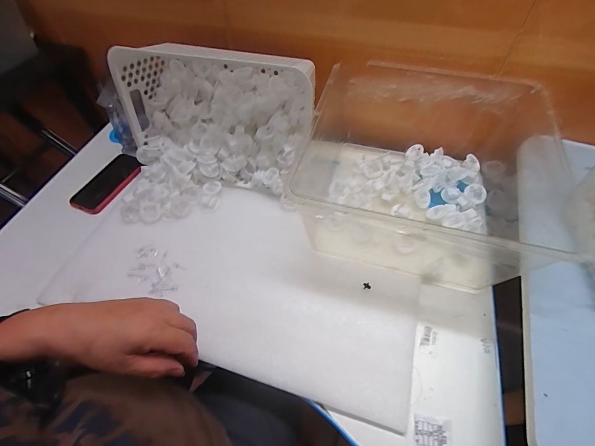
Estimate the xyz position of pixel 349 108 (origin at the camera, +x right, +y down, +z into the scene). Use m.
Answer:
(0.096, -0.211, 0.550)

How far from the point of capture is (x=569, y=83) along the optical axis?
42.6 cm

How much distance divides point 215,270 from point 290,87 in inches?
12.03

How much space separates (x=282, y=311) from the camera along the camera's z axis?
1.320 ft

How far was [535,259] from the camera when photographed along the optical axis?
323 millimetres

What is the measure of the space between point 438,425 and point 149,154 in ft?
1.847

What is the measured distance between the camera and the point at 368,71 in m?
0.476

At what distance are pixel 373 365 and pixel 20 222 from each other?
62.2 centimetres

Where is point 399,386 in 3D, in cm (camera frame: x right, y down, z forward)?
(11.7, 18.7, 34.3)

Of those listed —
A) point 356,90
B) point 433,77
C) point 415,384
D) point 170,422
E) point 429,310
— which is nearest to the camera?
point 170,422

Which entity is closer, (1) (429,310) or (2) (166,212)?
(1) (429,310)

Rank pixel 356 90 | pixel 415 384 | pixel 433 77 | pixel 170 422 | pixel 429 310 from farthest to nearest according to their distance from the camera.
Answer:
pixel 356 90 > pixel 433 77 > pixel 429 310 > pixel 415 384 > pixel 170 422

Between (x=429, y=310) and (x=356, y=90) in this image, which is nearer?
(x=429, y=310)

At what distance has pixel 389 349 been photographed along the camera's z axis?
14.48 inches

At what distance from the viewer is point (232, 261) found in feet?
1.478

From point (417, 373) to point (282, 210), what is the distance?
295 millimetres

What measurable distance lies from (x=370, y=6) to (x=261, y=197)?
1.082 ft

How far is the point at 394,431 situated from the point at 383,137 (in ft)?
1.620

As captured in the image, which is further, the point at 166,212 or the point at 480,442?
the point at 166,212

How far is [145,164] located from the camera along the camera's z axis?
1.736 feet

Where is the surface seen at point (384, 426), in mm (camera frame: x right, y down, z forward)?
(95, 223, 329)

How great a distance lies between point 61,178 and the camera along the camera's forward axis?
0.572 metres

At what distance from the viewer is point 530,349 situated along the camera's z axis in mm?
308
